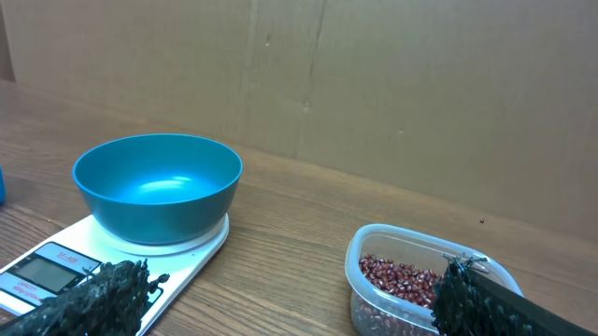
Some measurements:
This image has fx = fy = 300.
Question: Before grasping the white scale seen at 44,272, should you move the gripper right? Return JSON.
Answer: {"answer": false}

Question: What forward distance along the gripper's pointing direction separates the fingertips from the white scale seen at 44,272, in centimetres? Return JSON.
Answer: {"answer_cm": 14}

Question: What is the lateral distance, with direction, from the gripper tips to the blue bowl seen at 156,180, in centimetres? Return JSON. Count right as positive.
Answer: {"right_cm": -18}

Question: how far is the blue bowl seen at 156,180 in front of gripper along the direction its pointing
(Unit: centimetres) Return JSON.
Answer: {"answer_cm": 28}

